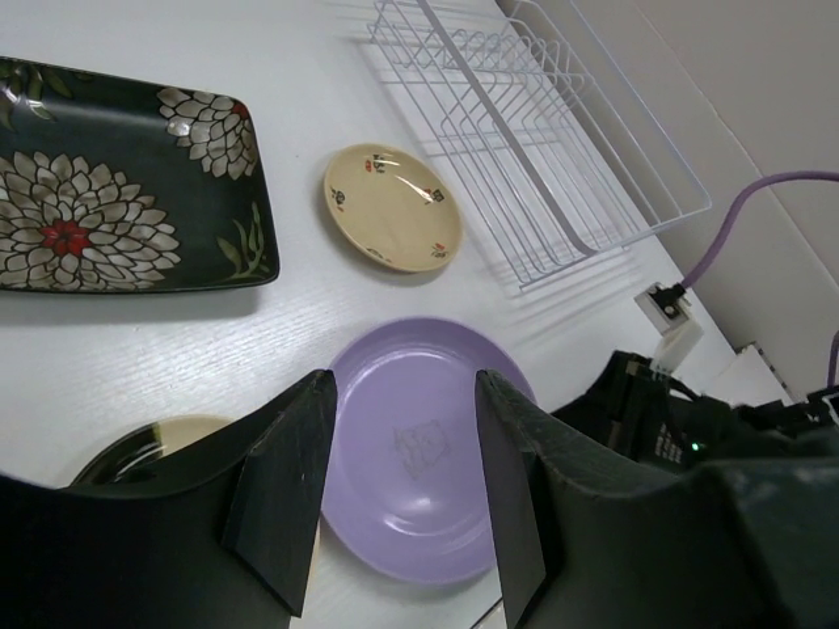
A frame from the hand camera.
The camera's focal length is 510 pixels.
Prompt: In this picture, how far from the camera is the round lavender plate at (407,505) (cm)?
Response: 39.3

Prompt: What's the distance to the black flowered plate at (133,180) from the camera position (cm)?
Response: 38.7

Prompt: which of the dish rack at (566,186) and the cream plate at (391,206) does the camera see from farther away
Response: dish rack

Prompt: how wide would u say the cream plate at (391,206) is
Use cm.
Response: 15.1

